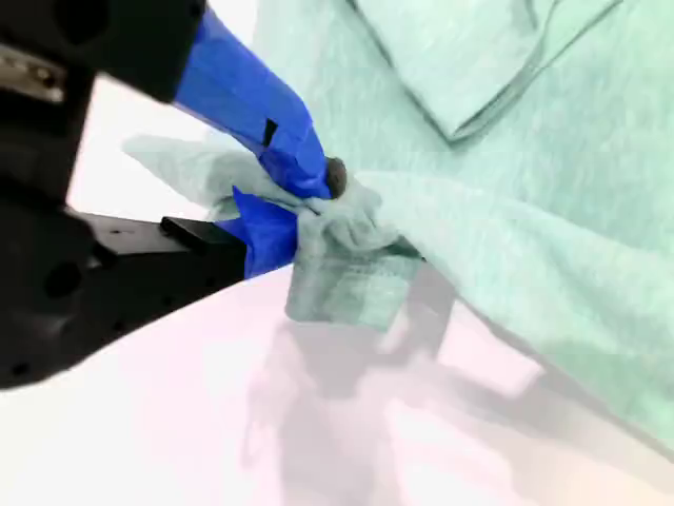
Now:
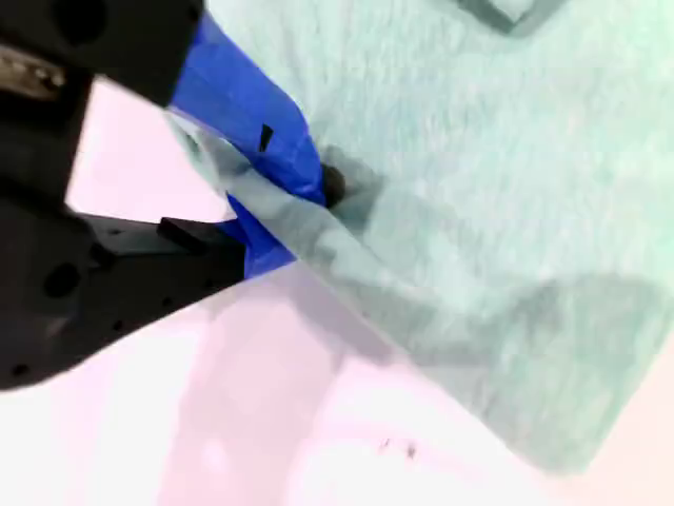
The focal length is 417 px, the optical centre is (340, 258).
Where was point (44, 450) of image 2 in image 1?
out of view
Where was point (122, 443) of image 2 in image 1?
out of view
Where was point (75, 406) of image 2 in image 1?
out of view
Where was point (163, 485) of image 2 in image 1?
out of view
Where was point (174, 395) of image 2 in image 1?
out of view
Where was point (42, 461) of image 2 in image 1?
out of view
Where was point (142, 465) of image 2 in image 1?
out of view
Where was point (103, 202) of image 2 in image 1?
[389, 399]
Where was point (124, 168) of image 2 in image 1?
[429, 353]
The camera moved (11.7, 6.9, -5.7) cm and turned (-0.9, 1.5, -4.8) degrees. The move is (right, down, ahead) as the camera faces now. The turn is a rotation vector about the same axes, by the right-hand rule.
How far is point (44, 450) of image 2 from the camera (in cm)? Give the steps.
In image 1: out of view, so can't triangulate
Estimated depth ≈ 21.2 cm
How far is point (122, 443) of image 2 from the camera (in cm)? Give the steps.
In image 1: out of view, so can't triangulate
Estimated depth ≈ 18.5 cm
